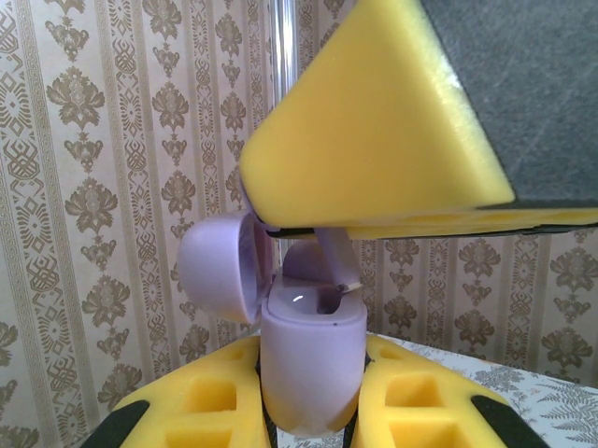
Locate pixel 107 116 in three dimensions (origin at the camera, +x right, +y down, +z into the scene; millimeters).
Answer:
(-262, -146, 487)

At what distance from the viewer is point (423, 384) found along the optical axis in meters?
0.07

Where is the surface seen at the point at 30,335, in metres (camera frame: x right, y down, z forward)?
(-0.324, 0.132, 0.430)

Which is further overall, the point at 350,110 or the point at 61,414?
the point at 61,414

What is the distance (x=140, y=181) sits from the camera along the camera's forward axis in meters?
0.54

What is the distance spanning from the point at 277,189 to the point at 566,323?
709 millimetres

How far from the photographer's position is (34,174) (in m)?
0.42

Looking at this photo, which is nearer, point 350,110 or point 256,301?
point 350,110

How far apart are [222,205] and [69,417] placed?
1.281ft

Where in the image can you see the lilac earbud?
[322,264]

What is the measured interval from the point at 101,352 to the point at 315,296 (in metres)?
0.54

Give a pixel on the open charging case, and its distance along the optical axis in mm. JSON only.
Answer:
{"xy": [311, 337], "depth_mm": 61}

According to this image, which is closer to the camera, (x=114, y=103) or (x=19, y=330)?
(x=19, y=330)

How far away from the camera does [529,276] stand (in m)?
0.61

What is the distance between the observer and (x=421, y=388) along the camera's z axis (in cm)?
7.0

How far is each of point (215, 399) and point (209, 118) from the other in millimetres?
624

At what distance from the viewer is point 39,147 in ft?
1.39

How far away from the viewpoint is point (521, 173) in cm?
4.4

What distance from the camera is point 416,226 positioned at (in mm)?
60
